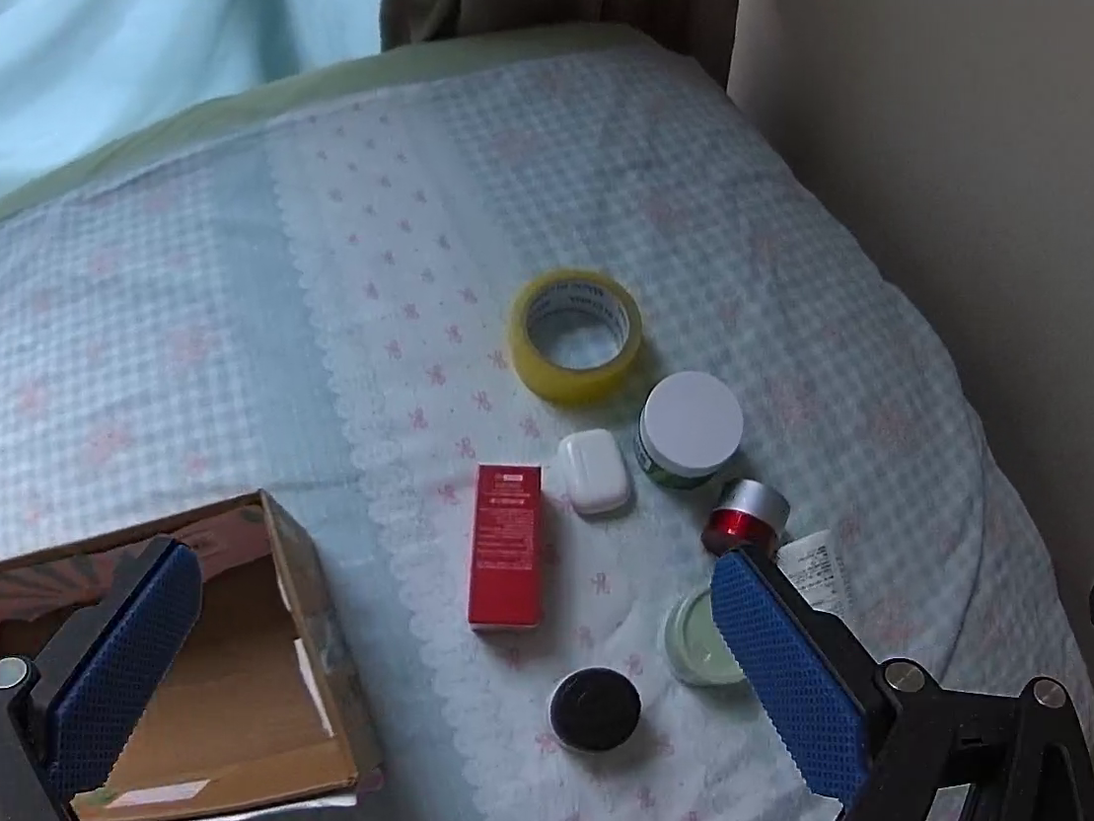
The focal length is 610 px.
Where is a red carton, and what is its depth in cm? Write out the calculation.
Pixel: (505, 546)
Edges: (472, 546), (538, 547)
Apparent size = sqrt((538 - 472)^2 + (547 - 546)^2) = 66 px
Actual size: about 4.0 cm
Depth = focal length * actual size / apparent size = 610 * 4.0 / 66 = 37.0 cm
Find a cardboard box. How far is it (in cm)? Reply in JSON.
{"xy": [258, 715], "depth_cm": 33.9}
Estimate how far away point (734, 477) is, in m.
0.407
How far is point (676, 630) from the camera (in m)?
0.328
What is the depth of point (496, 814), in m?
0.307
